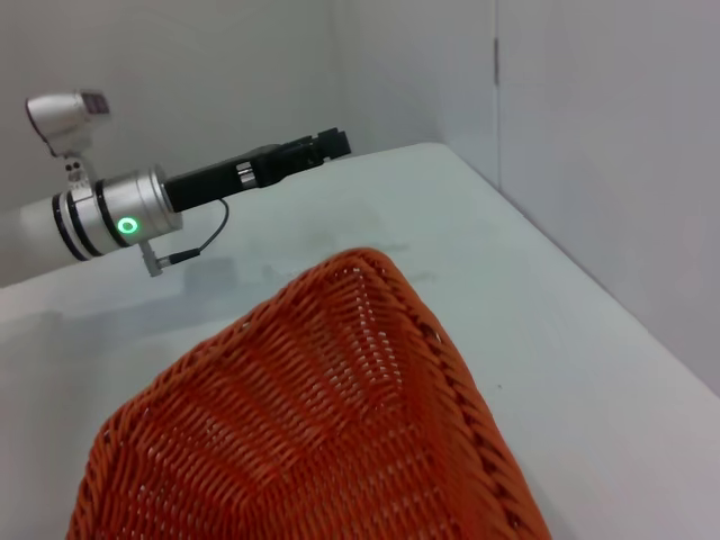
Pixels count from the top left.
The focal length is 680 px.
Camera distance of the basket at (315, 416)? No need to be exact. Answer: 0.41 m
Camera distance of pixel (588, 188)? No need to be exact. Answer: 0.56 m
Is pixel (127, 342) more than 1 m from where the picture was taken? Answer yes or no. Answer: No
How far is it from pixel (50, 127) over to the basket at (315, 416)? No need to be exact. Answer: 0.27 m
